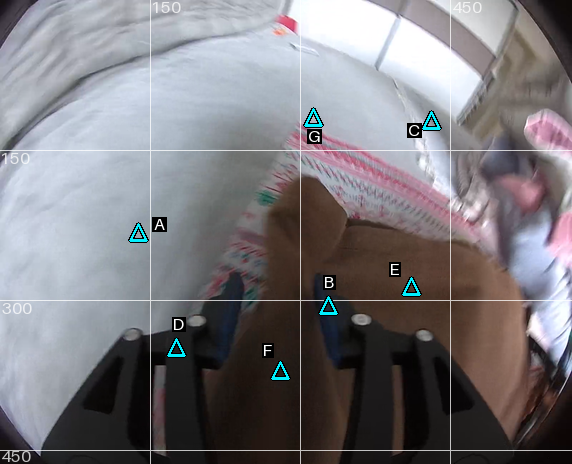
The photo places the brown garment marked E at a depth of 15.6 centimeters.
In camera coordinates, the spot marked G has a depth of 29.7 centimeters.
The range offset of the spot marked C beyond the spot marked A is 44.9 centimeters.
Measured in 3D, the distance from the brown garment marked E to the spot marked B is 10.7 centimeters.
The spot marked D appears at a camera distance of 6.2 centimeters.
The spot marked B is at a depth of 9.6 centimeters.
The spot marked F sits 10.3 centimeters from the camera.
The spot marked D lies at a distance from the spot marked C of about 90.6 centimeters.
